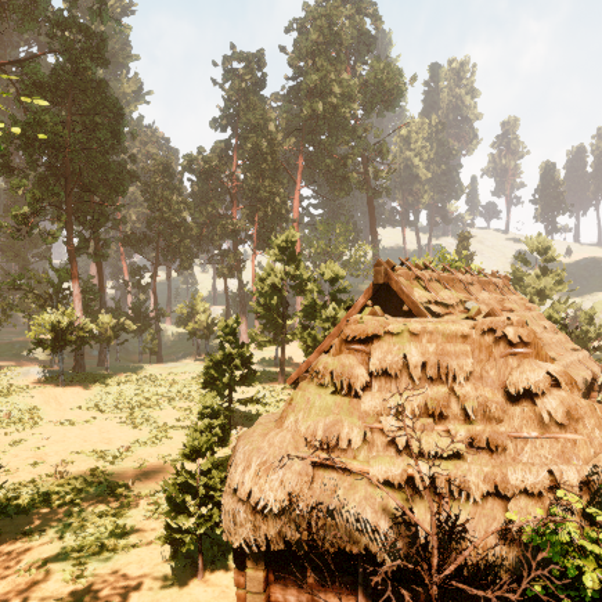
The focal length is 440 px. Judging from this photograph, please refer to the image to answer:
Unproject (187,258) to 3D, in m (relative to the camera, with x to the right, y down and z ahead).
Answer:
(-13.33, -4.98, 51.24)

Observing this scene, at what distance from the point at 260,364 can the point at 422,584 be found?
1472 inches

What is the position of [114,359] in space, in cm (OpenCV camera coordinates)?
(-2388, 740, 5540)

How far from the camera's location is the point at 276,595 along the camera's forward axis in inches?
283

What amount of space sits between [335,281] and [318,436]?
20541 millimetres

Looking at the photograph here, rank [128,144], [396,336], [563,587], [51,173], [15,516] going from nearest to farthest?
[563,587] < [396,336] < [15,516] < [51,173] < [128,144]

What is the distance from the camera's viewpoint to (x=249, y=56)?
54784 millimetres

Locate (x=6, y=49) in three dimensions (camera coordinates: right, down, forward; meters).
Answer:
(-45.28, -38.55, 67.07)

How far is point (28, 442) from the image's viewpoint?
68.5 feet

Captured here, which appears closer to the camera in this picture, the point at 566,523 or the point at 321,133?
the point at 566,523

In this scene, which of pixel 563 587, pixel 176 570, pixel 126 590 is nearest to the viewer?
pixel 563 587

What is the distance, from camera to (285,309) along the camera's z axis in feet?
108

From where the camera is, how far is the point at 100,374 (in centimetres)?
3444

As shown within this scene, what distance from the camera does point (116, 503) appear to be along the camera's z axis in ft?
49.3

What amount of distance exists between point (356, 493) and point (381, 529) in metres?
0.59

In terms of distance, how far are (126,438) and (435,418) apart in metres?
19.1

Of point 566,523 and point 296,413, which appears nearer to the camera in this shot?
point 566,523

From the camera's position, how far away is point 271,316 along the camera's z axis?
32.4m

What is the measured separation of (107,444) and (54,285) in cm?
2435

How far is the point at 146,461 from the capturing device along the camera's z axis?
18.9 meters

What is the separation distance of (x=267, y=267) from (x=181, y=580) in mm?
22568

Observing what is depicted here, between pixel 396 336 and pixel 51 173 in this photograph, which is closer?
pixel 396 336

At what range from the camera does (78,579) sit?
1086cm
